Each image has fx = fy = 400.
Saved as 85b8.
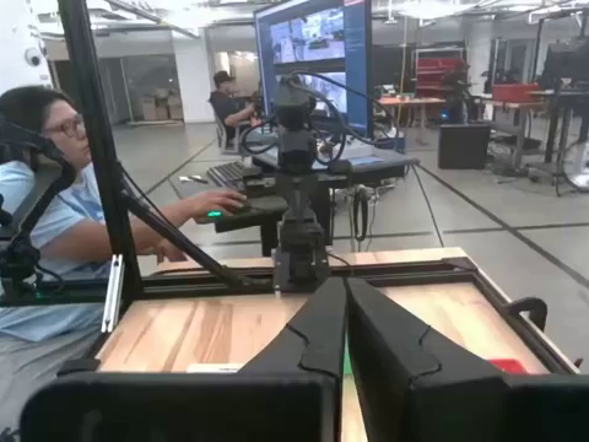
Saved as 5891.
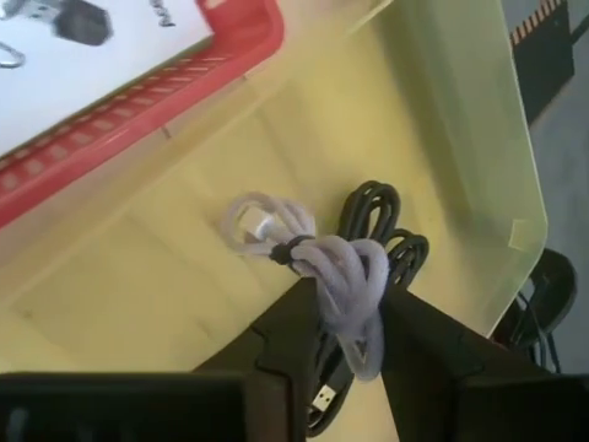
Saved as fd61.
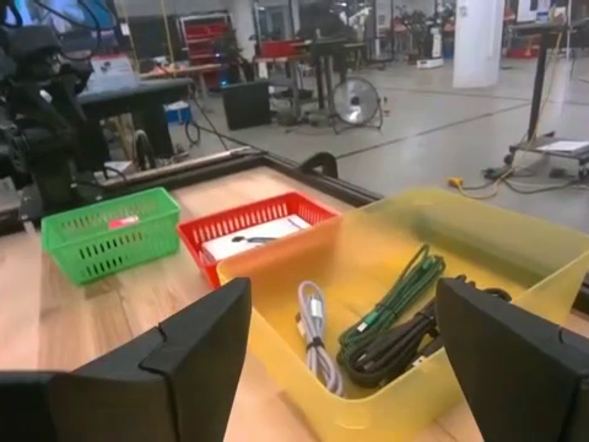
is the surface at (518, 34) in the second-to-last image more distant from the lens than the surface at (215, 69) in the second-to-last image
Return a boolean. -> true
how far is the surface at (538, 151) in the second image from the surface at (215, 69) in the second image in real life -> approx 238.6 cm
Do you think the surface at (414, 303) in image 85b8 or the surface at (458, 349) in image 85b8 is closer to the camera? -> the surface at (458, 349) in image 85b8
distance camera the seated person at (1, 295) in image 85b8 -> I'd estimate 84.5 cm.
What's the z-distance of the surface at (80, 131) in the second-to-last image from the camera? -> 11.8 cm, roughly.
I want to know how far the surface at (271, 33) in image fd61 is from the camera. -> 415.6 cm or so.
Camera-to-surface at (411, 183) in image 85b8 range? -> Depth: 440.0 cm.
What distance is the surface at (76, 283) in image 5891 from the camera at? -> The depth is 15.8 cm.
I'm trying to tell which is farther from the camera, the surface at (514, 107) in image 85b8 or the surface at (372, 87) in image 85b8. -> I'd go with the surface at (514, 107) in image 85b8.
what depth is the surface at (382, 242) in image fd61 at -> Close to 42.8 cm.
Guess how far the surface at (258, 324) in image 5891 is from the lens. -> Its depth is about 7.6 cm.
